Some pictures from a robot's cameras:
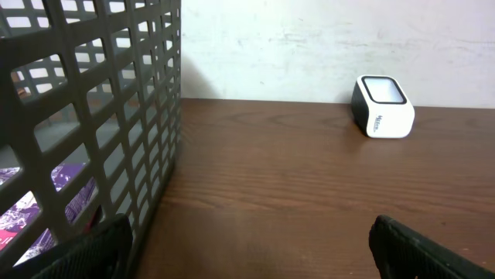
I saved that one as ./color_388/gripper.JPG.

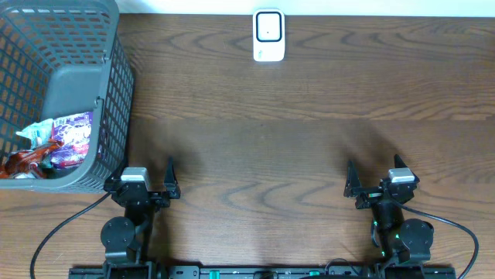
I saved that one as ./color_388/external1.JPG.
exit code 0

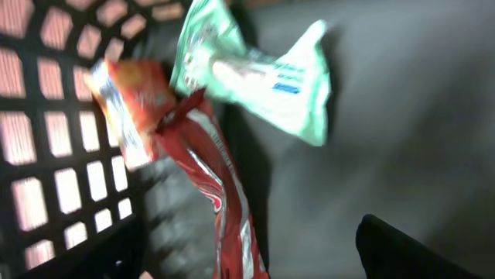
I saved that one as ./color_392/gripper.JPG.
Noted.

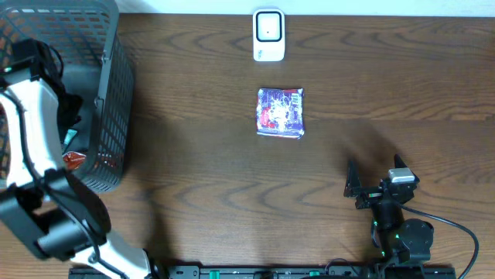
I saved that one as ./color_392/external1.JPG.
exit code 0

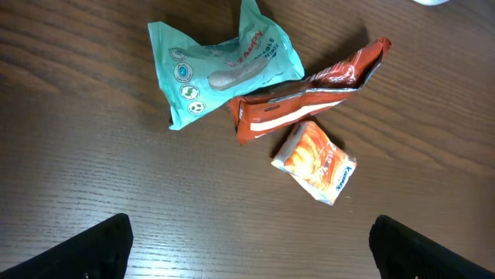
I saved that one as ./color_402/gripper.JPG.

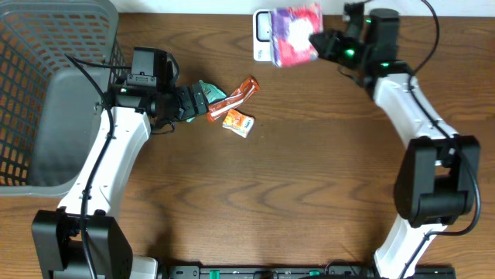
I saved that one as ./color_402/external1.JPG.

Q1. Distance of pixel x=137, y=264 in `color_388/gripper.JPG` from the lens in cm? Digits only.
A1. 25.4

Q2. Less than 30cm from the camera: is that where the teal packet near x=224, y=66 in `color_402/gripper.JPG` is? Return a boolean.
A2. True

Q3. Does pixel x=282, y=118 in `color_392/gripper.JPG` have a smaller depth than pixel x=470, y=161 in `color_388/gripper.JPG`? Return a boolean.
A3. True

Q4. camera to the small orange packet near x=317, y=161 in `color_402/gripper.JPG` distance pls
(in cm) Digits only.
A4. 22.6

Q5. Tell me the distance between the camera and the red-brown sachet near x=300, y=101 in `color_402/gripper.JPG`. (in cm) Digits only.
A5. 21.9

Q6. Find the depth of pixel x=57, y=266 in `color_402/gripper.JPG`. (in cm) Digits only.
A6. 6.3

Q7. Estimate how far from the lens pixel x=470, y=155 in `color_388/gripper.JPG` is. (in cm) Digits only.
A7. 44.2

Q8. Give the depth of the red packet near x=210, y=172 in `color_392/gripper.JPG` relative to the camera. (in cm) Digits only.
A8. 16.5

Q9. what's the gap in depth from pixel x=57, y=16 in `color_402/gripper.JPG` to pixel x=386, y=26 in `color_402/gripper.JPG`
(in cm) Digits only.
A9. 9.9

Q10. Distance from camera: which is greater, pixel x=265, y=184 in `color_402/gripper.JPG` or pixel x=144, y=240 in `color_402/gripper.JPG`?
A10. pixel x=265, y=184 in `color_402/gripper.JPG`

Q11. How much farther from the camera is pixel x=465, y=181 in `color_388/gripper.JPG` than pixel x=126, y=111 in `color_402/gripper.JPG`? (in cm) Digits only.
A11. 18.1

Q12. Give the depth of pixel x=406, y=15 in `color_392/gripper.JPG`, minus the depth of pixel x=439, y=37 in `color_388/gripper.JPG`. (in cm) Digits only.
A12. -34.8

